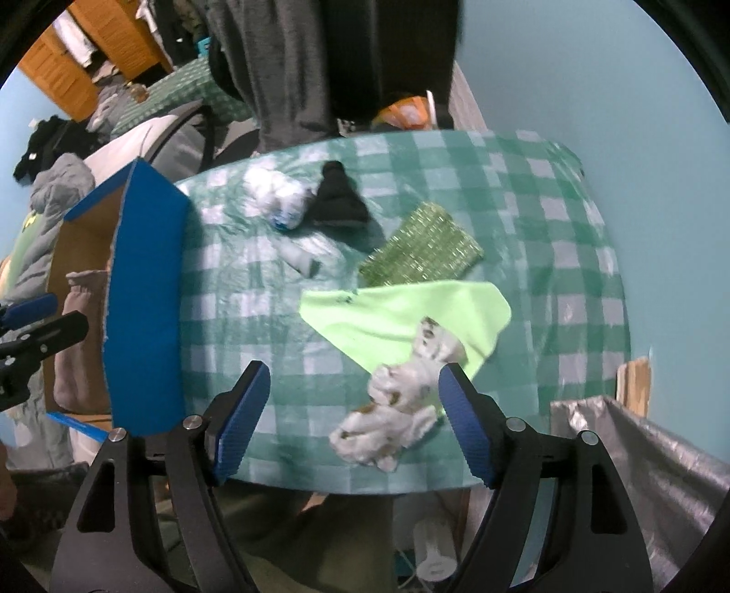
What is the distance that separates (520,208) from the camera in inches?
10.08

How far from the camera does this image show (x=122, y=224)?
20.5 cm

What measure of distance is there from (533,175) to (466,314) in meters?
0.197

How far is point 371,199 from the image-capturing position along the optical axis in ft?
0.935

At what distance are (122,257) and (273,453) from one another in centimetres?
24.4

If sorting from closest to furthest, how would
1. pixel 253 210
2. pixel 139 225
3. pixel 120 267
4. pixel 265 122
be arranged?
pixel 120 267
pixel 139 225
pixel 253 210
pixel 265 122

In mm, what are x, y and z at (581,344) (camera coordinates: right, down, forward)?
(230, 49, 213)

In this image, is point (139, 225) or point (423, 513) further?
point (423, 513)

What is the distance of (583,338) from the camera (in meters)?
0.213

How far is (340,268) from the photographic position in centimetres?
27.2

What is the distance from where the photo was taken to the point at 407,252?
0.252 metres

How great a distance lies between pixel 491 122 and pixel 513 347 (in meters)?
0.641

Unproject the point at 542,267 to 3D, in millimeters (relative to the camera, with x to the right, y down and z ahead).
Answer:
(191, -29, 238)

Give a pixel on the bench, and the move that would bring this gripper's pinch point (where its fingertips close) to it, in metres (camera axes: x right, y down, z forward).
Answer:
(548,219), offset (0.213, -0.120, 0.119)

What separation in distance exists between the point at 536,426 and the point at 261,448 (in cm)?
27.1

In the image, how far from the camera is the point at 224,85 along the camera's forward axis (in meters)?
0.495

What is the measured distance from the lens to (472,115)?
690mm

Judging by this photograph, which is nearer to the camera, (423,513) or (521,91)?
(521,91)
